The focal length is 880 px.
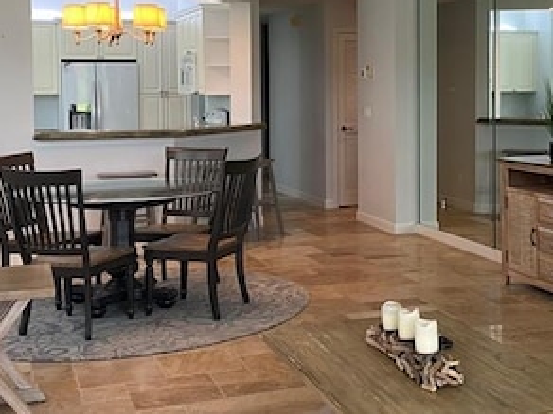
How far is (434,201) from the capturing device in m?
8.11

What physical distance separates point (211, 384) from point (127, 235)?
1693mm

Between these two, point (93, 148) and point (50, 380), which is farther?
point (93, 148)

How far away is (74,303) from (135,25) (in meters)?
1.99

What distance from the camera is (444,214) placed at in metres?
7.87

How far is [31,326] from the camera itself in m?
5.39

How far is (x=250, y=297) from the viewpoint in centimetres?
594

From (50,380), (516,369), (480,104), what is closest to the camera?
(516,369)

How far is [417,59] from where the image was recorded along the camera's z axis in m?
7.96

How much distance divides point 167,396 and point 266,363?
24.0 inches

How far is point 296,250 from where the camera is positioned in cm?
761

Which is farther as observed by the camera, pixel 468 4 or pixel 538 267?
pixel 468 4

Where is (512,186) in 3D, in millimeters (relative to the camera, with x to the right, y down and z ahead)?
(1640, -140, 6018)

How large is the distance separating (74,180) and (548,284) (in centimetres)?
299

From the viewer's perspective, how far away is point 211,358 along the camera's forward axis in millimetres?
4711

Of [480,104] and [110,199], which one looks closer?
[110,199]

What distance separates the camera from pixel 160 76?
10.4 meters

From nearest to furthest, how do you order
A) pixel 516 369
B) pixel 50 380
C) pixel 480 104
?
pixel 516 369
pixel 50 380
pixel 480 104

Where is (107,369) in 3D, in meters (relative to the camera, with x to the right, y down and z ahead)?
(-0.82, 0.80, 4.59)

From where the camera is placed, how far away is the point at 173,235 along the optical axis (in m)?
5.87

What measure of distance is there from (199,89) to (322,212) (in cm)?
191

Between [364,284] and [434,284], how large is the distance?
0.50 meters

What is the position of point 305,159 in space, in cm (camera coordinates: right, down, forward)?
(36, -58, 1076)
